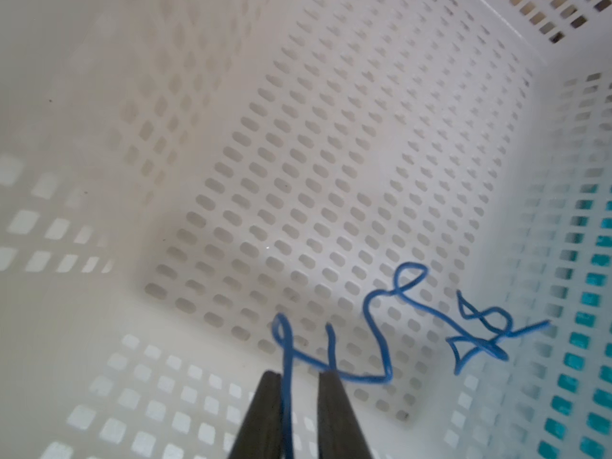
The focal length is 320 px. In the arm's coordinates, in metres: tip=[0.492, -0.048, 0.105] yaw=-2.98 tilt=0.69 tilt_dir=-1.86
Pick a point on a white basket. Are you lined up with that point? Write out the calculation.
White basket: pixel (173, 125)
Going straight down, the gripper lands at: (249, 329)
Gap right in the image: about -0.043 m
Gap up in the image: about 0.093 m
Image right, in the arm's axes = (cos(yaw), sin(yaw)) = (cos(-2.98), sin(-2.98)) = (-0.987, -0.161)
Image up, in the arm's axes = (-sin(yaw), cos(yaw)) = (0.161, -0.987)
Move = gap right * image right + gap up * image up = -0.043 * (-0.987, -0.161) + 0.093 * (0.161, -0.987) = (0.057, -0.085) m
Target = tip + move = (0.492, -0.048) + (0.057, -0.085) = (0.549, -0.133) m
Distance to move = sqrt(0.057^2 + (-0.085)^2) = 0.102 m
Lined up (within 0.02 m)? 0.102 >= 0.02, so no
